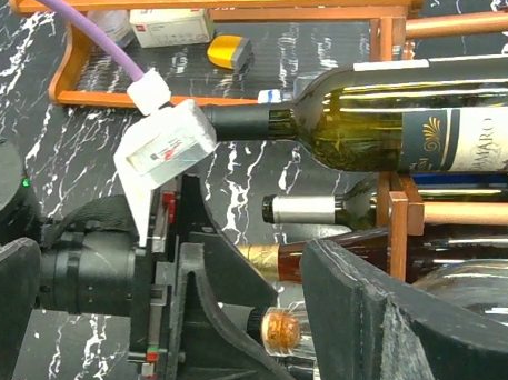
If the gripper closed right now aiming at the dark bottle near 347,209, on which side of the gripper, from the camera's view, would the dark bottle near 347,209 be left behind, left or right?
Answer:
right
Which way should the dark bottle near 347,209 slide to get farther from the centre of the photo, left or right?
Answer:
right
